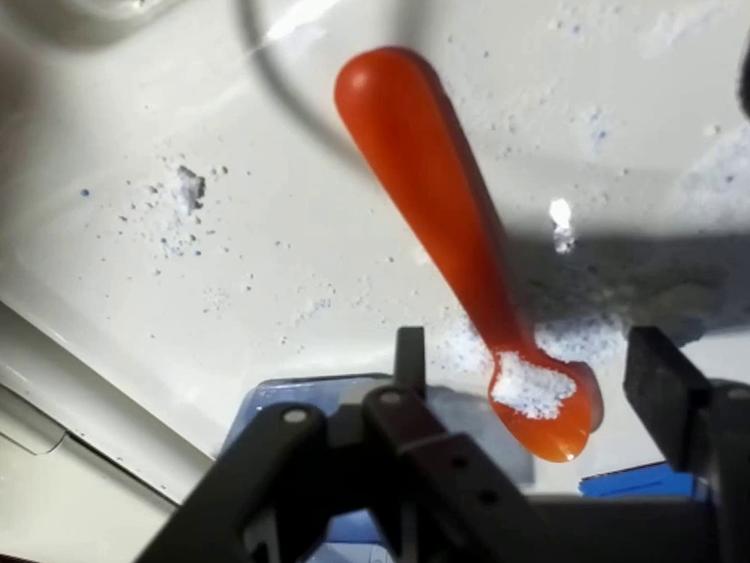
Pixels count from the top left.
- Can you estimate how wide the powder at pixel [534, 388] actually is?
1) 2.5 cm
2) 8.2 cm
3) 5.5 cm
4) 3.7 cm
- 1)
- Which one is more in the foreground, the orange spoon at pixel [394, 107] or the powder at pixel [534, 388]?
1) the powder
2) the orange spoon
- 2)
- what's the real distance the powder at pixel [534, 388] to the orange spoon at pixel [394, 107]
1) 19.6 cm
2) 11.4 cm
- 2)
